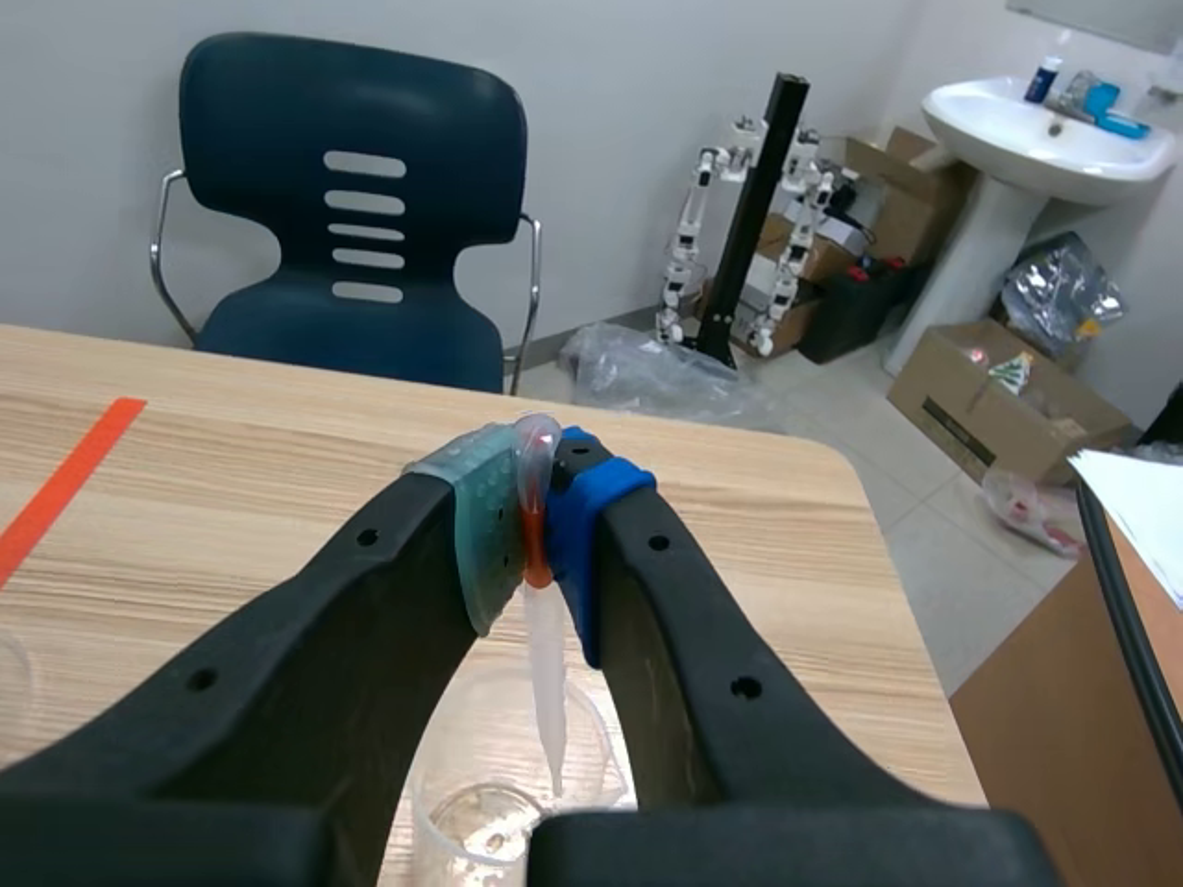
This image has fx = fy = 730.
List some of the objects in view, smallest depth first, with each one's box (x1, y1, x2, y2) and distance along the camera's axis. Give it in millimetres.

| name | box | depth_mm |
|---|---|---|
| red tape strip | [0, 397, 146, 589] | 407 |
| dark blue chair | [152, 33, 542, 394] | 1023 |
| clear plastic bag | [982, 468, 1087, 558] | 1592 |
| white pedestal sink | [884, 78, 1176, 375] | 1626 |
| clear plastic bag | [560, 323, 786, 432] | 1719 |
| brown cardboard box | [889, 320, 1129, 484] | 1818 |
| clear plastic bag | [1000, 233, 1126, 358] | 1856 |
| brown cardboard box | [756, 214, 856, 283] | 1931 |
| brown cardboard box | [845, 128, 976, 264] | 2002 |
| blue bottle | [1024, 55, 1063, 103] | 2004 |

